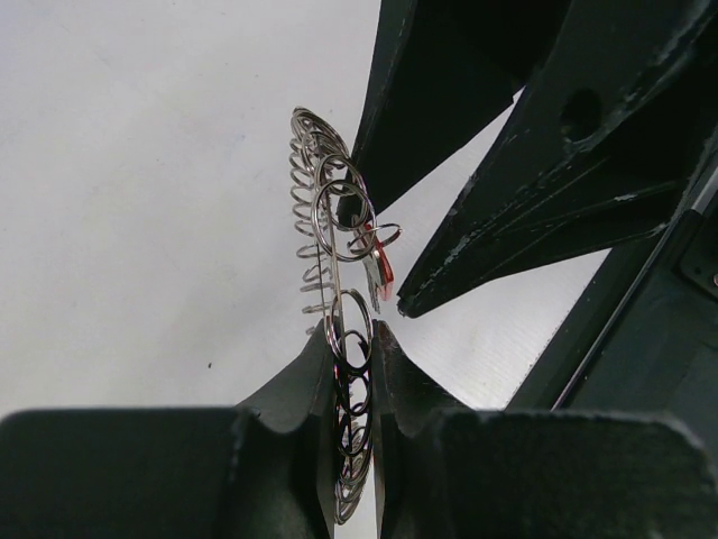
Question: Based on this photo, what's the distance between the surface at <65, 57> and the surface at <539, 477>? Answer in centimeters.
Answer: 47.6 centimeters

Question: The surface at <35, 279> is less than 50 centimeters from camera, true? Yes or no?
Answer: Yes

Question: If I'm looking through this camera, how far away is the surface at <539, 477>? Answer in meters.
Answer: 0.030 meters

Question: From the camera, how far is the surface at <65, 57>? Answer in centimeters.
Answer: 37.1 centimeters

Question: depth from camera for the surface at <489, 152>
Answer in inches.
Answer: 4.0 inches

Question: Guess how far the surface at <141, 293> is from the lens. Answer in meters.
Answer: 0.334 meters

